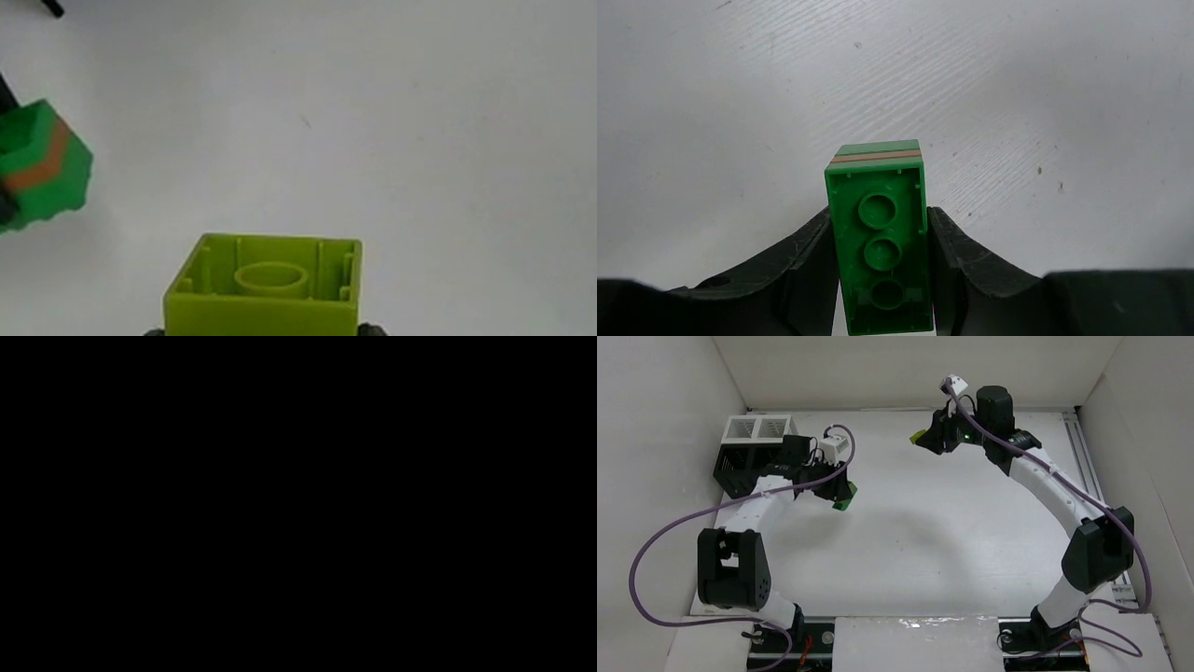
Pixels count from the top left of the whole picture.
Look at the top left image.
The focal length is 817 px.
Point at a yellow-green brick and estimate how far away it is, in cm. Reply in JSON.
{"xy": [264, 324], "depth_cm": 13.3}
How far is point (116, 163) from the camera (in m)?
0.48
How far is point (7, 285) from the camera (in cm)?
47.4
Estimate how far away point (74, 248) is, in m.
0.47
